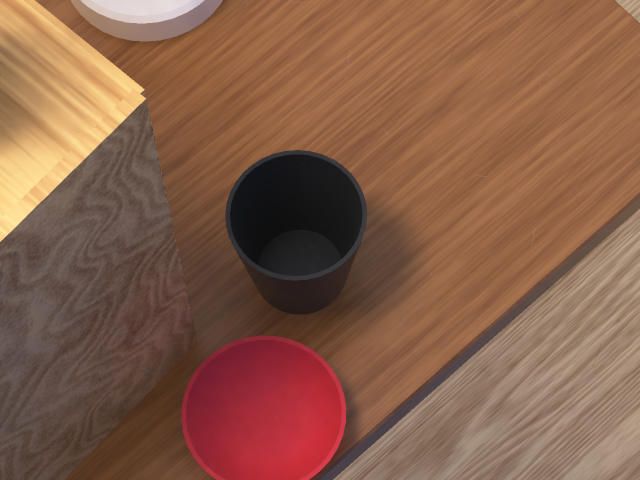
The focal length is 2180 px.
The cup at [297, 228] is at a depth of 1.5 metres.
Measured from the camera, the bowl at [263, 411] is 1.4 metres away.
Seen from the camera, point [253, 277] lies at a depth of 1.4 metres.
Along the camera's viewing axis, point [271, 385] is 1.5 metres out.
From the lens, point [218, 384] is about 1.4 metres away.
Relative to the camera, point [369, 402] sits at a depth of 1.5 metres.
